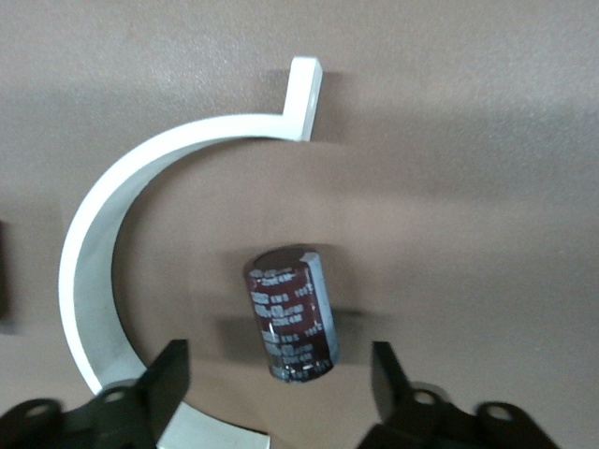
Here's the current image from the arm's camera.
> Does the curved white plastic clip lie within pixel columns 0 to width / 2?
Yes
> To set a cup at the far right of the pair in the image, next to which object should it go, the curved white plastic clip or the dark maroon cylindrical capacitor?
The dark maroon cylindrical capacitor
